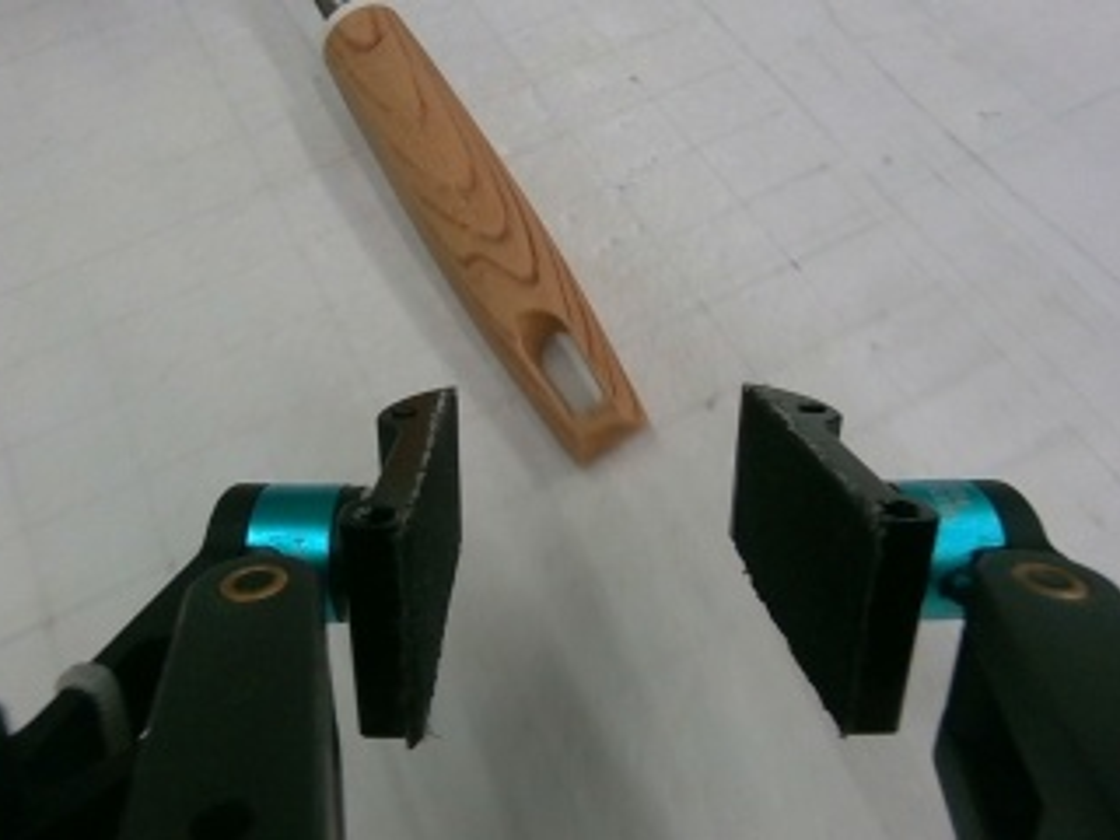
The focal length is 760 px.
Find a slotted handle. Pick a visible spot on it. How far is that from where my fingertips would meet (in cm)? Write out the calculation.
Where the fingertips would meet: at (580, 463), depth ≈ 11.2 cm
Slotted handle: at (481, 229), depth ≈ 15.1 cm
Ahead = object depth - fingertip depth = 15.1 - 11.2 = 3.9 cm
Right of the fingertips ≈ -1.7 cm
Down from the fingertips ≈ -4.4 cm
Straight-line distance = sqrt(ahead^2 + right^2 + down^2) = sqrt(3.9^2 + (-1.7)^2 + (-4.4)^2) = 6.1 cm
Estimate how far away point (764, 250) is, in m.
0.169
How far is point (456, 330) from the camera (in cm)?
16.3
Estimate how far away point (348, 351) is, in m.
0.162
